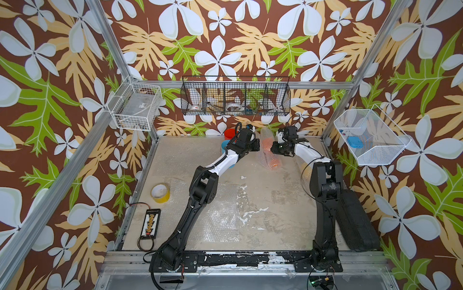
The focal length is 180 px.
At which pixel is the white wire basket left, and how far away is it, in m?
(136, 106), 0.875 m
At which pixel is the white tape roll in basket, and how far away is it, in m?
(233, 104), 1.000 m
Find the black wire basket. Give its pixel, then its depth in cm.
(212, 95), 101.9 cm
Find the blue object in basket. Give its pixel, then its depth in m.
(355, 142), 0.834 m
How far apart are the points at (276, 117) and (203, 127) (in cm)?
49.7
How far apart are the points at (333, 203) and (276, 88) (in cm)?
62.9
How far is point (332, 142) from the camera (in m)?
1.19
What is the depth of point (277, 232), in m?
0.84
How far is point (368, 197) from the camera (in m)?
0.86
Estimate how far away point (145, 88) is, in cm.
93.6
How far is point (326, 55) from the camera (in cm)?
85.6
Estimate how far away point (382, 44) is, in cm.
78.6
